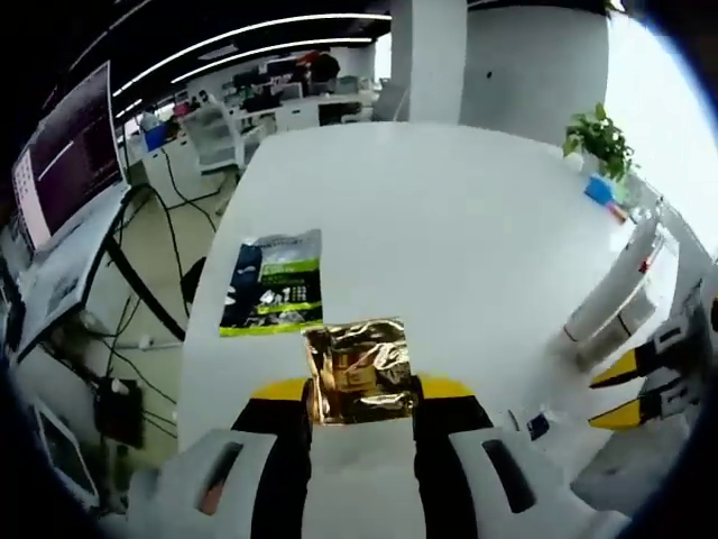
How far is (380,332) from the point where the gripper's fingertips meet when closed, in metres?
0.022

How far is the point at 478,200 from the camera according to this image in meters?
0.398

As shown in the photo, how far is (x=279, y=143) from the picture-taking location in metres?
0.715

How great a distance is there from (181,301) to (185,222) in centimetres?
103.8

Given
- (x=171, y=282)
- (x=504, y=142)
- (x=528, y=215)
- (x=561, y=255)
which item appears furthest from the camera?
(x=171, y=282)

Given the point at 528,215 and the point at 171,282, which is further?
the point at 171,282

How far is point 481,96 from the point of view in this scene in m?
2.396

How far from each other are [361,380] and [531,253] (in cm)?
32.1

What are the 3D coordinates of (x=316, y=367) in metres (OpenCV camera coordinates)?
(-0.026, 0.055, 0.124)

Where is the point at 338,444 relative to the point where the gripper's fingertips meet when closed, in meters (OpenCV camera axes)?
(-0.017, 0.086, 0.025)

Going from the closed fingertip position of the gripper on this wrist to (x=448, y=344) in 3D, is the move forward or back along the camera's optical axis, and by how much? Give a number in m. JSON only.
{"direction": "forward", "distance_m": 0.085}

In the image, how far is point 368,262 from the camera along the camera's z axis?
11.29 inches

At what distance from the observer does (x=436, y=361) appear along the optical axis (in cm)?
19.8

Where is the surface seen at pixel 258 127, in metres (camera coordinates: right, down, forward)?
(-0.831, -1.127, 1.512)

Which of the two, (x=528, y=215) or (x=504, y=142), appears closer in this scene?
(x=528, y=215)

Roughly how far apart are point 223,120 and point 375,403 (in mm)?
1808

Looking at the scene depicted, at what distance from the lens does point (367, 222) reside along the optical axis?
0.343 m

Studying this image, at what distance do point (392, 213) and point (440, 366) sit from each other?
242 millimetres

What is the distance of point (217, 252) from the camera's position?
1.015 ft

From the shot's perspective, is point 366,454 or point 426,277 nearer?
point 366,454

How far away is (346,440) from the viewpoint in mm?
152

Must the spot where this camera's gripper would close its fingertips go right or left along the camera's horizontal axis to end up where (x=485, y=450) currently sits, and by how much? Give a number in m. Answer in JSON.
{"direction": "right", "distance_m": 0.037}

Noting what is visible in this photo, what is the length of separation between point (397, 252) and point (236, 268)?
0.210 metres

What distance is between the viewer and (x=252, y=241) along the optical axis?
1.041ft

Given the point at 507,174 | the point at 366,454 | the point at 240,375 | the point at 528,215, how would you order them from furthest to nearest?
the point at 507,174, the point at 528,215, the point at 240,375, the point at 366,454

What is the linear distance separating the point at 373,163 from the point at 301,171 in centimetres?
16.6

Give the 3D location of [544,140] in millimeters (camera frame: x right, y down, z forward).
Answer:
(2095, -1487, 1844)
